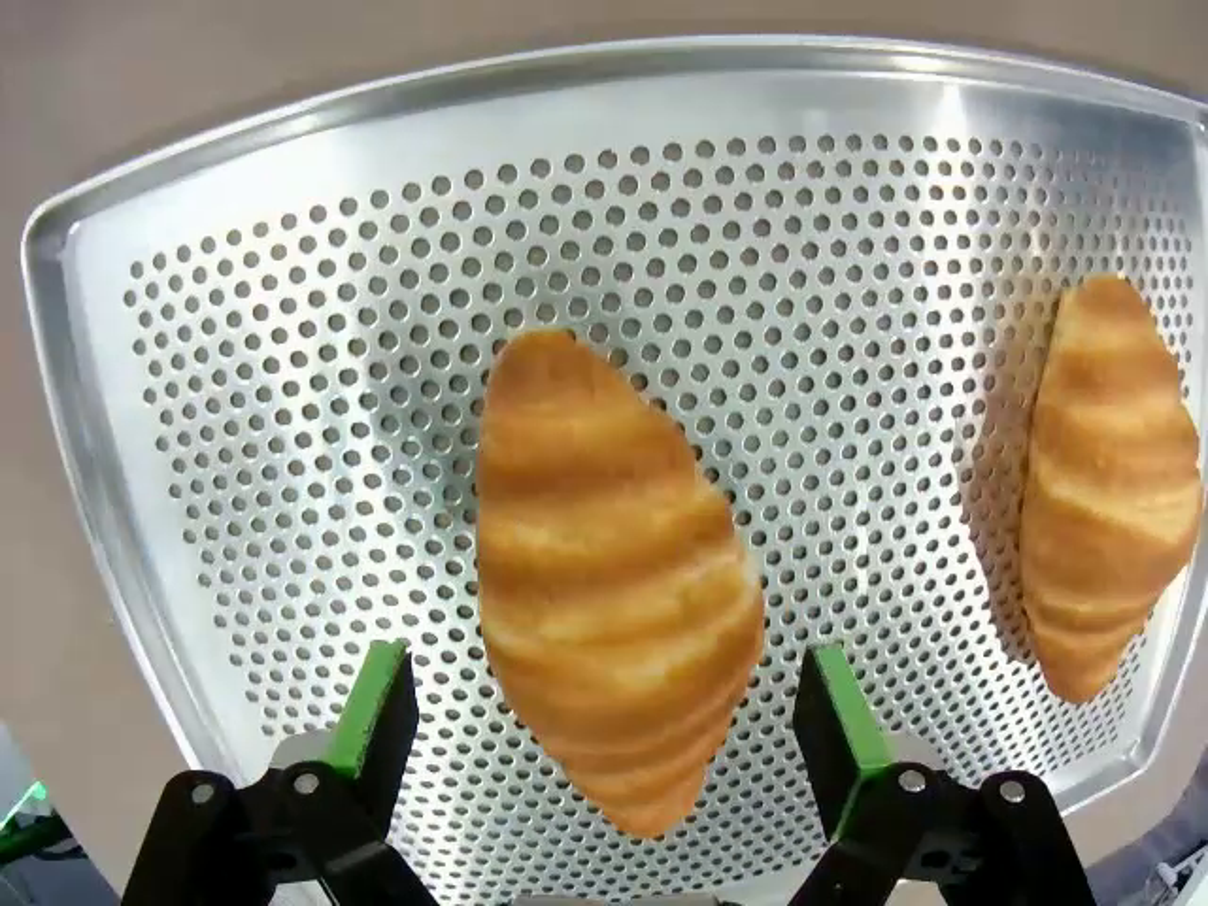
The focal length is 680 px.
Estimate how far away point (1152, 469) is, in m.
0.146
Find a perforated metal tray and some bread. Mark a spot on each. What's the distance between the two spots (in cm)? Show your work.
Perforated metal tray: pixel (820, 240), depth ~ 16.4 cm
Bread: pixel (618, 599), depth ~ 14.1 cm
Difference across the image ~ 10.1 cm
Depth difference = 16.4 - 14.1 = 2.3 cm
Distance = sqrt(difference across the image**2 + depth difference**2) = sqrt(10.1**2 + 2.3**2) = 10.4 cm
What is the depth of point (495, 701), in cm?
19.6
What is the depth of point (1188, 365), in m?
0.187
